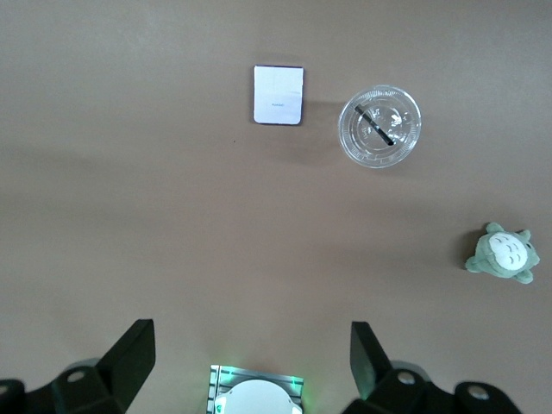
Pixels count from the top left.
Planning a pinch grasp on the phone at <279, 94>: how wide is it? Use a full sentence. -> The true width of the phone at <279, 94> is 0.077 m.
How far would I have to move to get from the phone at <279, 94> to the grey-green plush at <503, 254> in a straight line? Use a full sentence. -> The straight-line distance between the phone at <279, 94> and the grey-green plush at <503, 254> is 0.436 m.
How far does the grey-green plush at <503, 254> lie from the point of view of this shot? Use a full sentence. -> From the viewpoint of this photo, the grey-green plush at <503, 254> is 0.524 m away.
